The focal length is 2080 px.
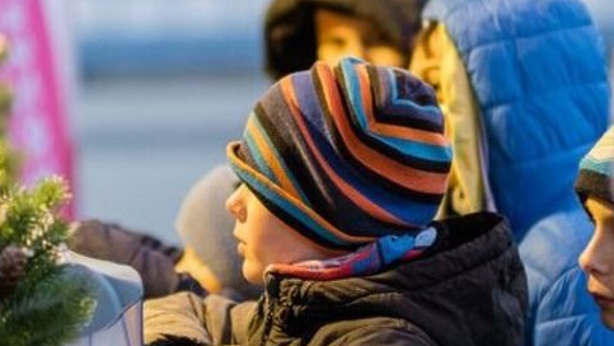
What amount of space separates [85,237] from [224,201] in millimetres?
282

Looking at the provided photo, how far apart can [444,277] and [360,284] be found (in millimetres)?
120

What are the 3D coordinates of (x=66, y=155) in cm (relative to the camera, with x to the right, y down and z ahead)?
(-70, -5, 600)

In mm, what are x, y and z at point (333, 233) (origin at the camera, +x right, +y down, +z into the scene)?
(37, 84, 2915)

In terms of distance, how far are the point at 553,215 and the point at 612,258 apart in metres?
0.75

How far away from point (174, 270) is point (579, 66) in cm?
83

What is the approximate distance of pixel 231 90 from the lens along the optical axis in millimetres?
19520

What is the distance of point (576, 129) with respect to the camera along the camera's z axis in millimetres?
3749

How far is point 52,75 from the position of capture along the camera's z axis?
5884 mm

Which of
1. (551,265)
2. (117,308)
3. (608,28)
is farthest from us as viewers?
(608,28)

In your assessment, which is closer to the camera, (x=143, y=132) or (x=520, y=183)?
(x=520, y=183)

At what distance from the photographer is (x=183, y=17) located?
20.5 m

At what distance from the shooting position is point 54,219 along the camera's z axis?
2.53m

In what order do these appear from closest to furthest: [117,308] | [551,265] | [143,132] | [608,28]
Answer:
[117,308] < [551,265] < [143,132] < [608,28]

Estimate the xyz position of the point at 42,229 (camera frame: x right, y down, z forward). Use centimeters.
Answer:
(-32, 7, 249)

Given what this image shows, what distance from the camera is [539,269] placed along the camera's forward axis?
3.59 meters

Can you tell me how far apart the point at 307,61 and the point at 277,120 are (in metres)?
1.48

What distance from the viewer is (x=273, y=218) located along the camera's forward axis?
2948 millimetres

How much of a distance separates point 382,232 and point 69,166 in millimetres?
3192

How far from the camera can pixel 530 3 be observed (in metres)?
3.73

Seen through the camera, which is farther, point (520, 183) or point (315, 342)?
point (520, 183)

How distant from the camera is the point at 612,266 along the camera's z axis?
2.96 meters

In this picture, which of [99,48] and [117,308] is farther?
[99,48]
